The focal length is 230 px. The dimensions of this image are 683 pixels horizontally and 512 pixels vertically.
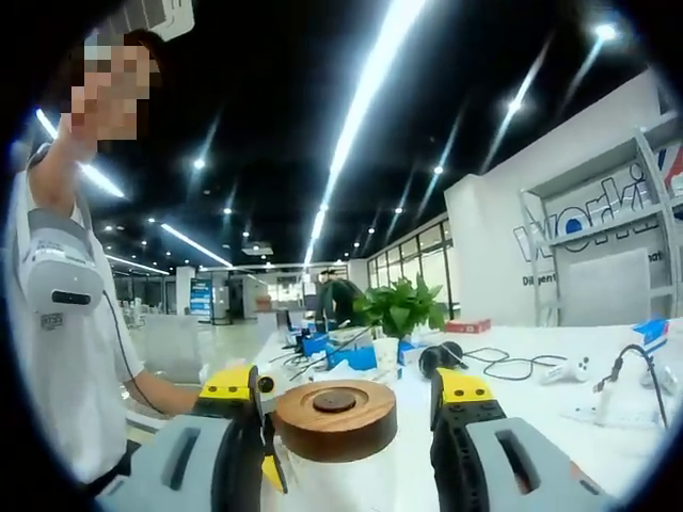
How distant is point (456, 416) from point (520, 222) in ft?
9.861

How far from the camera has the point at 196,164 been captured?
2.273 meters

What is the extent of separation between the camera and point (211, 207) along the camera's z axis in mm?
3319

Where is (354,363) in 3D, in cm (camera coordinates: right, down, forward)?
(0.7, 30.1, 63.8)

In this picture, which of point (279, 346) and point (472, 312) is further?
point (472, 312)

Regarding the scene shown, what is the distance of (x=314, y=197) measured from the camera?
11.762 ft

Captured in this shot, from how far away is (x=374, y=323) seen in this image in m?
0.793

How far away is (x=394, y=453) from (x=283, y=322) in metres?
1.050

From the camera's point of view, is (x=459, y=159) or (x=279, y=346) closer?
(x=279, y=346)

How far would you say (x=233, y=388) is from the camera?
0.073m

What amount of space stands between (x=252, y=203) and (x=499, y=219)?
3.773 metres

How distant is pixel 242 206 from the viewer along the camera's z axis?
11.475 feet

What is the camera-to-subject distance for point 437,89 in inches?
63.89

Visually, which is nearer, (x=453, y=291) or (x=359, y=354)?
(x=359, y=354)

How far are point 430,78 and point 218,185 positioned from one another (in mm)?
3071

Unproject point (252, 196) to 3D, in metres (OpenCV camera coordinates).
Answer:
(-1.606, -1.065, 3.298)

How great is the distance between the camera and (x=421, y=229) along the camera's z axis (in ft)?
16.494

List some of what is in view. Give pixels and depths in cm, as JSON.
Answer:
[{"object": "green plant", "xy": [401, 309], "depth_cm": 76.3}, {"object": "lid", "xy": [334, 418], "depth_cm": 10.2}]
